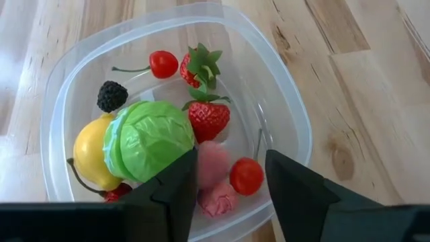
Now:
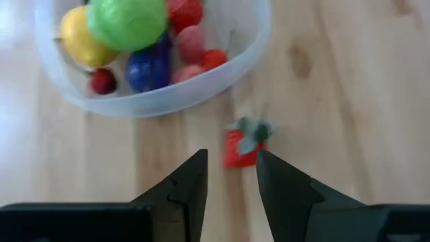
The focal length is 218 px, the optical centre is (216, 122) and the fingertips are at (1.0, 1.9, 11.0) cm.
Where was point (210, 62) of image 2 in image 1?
[243, 179]
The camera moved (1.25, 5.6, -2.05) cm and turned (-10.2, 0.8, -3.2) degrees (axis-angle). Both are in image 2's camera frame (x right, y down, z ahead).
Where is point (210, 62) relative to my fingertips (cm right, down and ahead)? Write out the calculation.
Same point in image 1: (243, 179)
Lens distortion: small
Without the rotation = (243, 179) rotated by (10.2, -0.8, 3.2) degrees = (237, 140)
Parallax in y = 140 - 62 = 78 px
Pixels from centre = 140 - 122 = 18 px
Depth = (focal length * move down - pixels from centre * move ahead) / parallax = (218 * 5.6 - 18 * (-2.05)) / 78 = (1220.8 - (-36.9)) / 78 = 1257.7 / 78 = 16.1 cm
Right of the camera = (x - centre x) * depth / focal length = (210 - 216) * 16.1 / 218 = -0.4 cm
Down from the camera = (y - centre y) * depth / focal length = (62 - 122) * 16.1 / 218 = -4.4 cm
From the fingertips = (right, down, depth) - fingertips = (-0.4, -4.4, 16.1) - (1.0, 1.9, 11.0) = (-1.4, -6.3, 5.1) cm
Between the fingers? no
